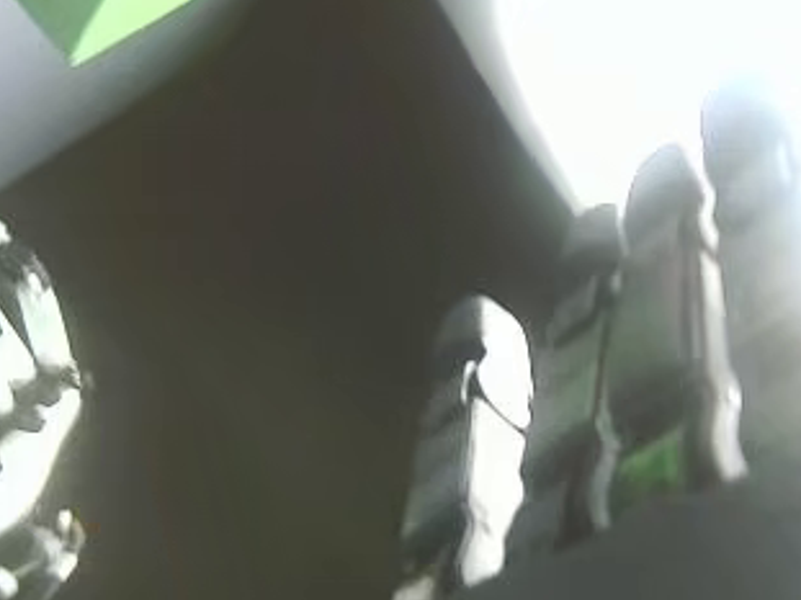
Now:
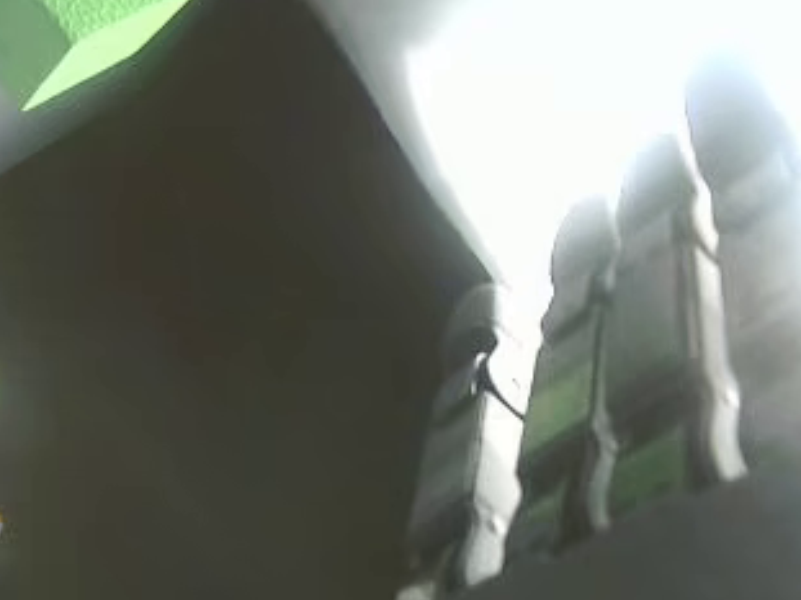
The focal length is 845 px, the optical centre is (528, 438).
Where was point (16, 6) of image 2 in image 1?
out of view
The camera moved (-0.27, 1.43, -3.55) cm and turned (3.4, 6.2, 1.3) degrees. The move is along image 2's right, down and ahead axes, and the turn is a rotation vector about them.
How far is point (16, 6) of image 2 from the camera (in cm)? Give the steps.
Same point in image 1: out of view, so can't triangulate
Depth by eye ~ 27.9 cm
